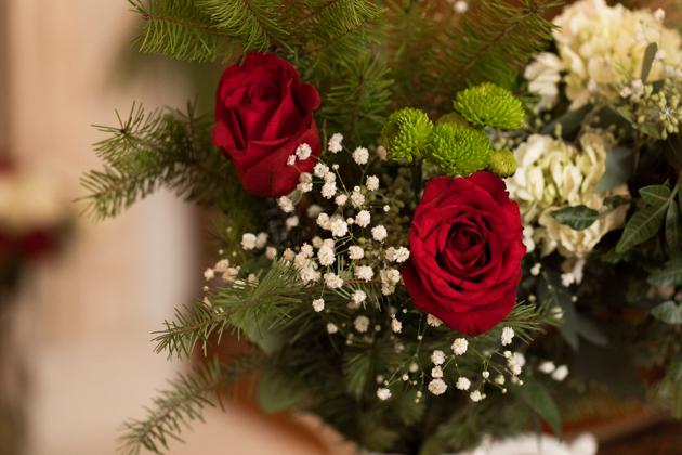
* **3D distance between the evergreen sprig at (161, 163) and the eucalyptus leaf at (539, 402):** 243 mm.
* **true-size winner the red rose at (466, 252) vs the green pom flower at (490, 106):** The red rose.
